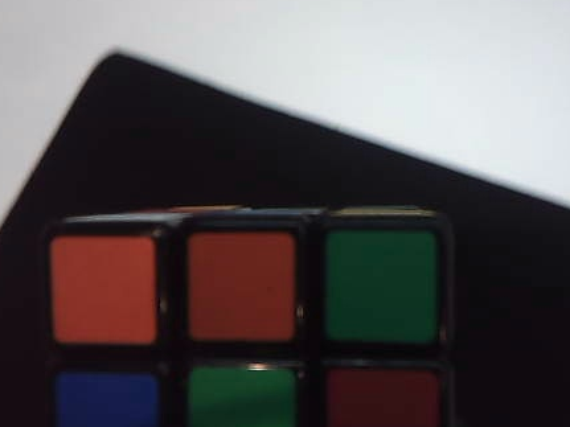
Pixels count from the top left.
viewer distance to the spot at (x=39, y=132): 353 mm
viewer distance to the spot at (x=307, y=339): 85 mm
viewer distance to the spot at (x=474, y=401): 245 mm
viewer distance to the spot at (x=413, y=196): 278 mm
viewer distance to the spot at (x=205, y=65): 336 mm
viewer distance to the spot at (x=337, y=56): 315 mm
